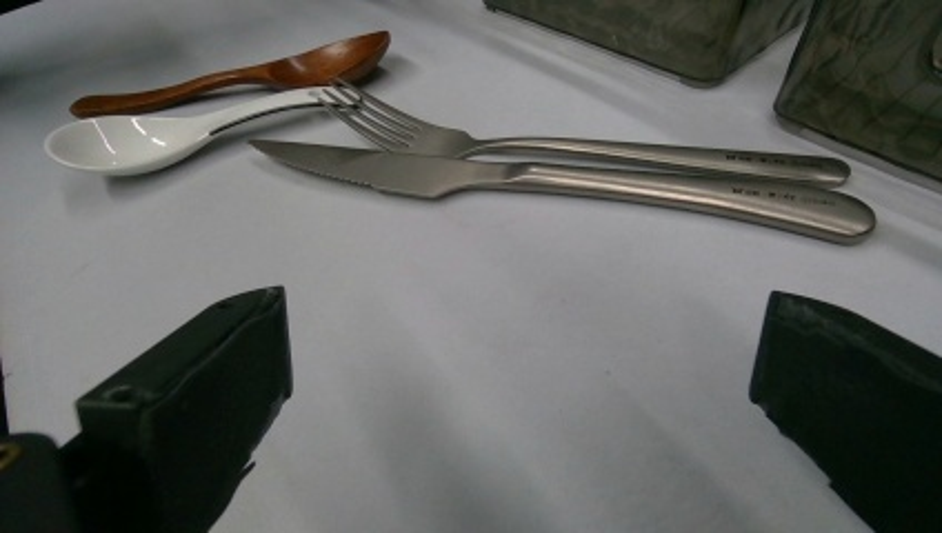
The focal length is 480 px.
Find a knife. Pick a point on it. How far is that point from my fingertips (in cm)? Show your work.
Where the fingertips would meet: at (508, 294), depth ≈ 11.2 cm
Knife: at (818, 214), depth ≈ 14.3 cm
Ahead = object depth - fingertip depth = 14.3 - 11.2 = 3.1 cm
Right of the fingertips ≈ 9.5 cm
Down from the fingertips ≈ -2.2 cm
Straight-line distance = √(ahead² + right² + down²) = √(3.1² + 9.5² + (-2.2)²) = 10.2 cm
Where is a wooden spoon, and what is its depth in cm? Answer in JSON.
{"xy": [345, 61], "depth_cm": 23.0}
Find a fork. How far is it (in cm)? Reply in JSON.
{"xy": [396, 132], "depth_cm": 20.6}
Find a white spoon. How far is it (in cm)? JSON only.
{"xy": [123, 145], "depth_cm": 21.7}
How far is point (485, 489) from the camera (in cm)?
11.4
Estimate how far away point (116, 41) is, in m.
0.338
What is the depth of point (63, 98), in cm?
29.2
